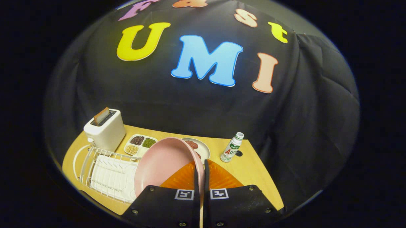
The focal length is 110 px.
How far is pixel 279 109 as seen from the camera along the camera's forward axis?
2.205 feet

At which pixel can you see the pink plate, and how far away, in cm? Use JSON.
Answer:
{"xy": [165, 165], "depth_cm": 19.2}

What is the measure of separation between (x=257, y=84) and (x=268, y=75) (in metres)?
0.118

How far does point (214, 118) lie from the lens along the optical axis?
25.10 inches

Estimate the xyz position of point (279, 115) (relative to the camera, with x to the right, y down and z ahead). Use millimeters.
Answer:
(595, 6, 694)

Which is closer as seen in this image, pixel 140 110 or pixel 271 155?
pixel 140 110

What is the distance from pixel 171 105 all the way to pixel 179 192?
55.1 cm

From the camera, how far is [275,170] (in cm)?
59.6

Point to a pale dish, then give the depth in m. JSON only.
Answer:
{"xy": [201, 148], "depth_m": 0.537}

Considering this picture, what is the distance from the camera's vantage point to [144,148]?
43.0 cm

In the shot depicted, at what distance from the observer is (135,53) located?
0.411m

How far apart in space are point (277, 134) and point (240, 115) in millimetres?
392

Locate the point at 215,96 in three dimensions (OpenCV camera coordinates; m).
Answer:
(0.068, -0.108, 0.581)

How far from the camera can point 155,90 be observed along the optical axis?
52.6cm

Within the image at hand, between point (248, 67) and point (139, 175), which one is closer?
point (139, 175)

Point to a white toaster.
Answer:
[105,130]

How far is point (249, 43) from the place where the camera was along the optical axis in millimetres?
454

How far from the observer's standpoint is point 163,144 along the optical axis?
20.6cm

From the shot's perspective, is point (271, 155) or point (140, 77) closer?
point (140, 77)

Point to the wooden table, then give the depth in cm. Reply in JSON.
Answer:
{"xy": [252, 169], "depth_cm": 45.1}

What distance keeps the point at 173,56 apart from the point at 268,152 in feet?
3.382

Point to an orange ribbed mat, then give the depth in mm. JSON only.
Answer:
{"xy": [220, 177], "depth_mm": 89}

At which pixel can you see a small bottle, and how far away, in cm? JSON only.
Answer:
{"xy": [232, 147], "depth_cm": 43.7}
